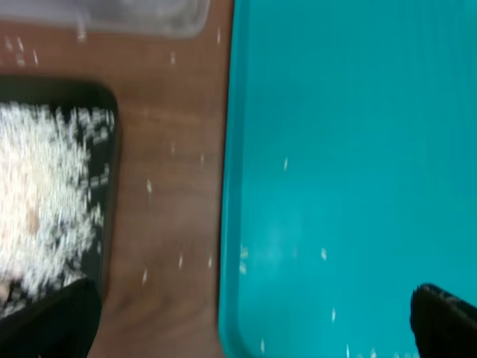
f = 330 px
finger-to-teal tray seen at x=387, y=185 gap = 0.24 meters
